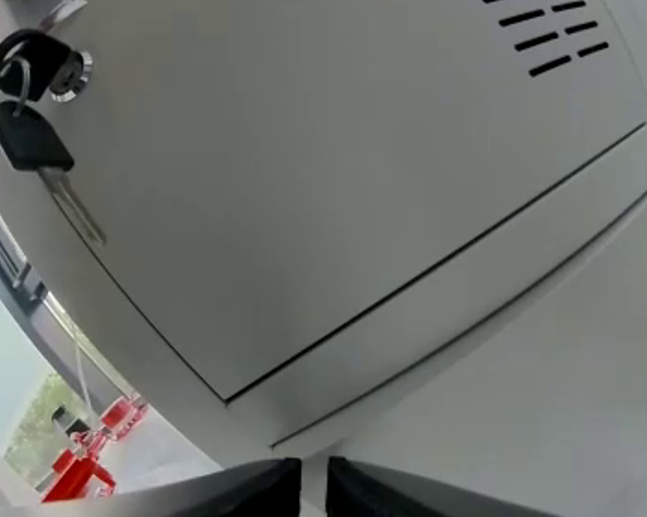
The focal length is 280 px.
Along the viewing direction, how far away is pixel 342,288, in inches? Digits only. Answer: 4.0
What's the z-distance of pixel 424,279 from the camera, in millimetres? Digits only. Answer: 107
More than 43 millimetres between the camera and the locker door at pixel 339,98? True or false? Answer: True
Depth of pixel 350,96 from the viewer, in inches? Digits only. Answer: 4.1
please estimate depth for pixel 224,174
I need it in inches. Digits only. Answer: 4.3
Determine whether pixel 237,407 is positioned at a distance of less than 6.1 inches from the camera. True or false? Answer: True
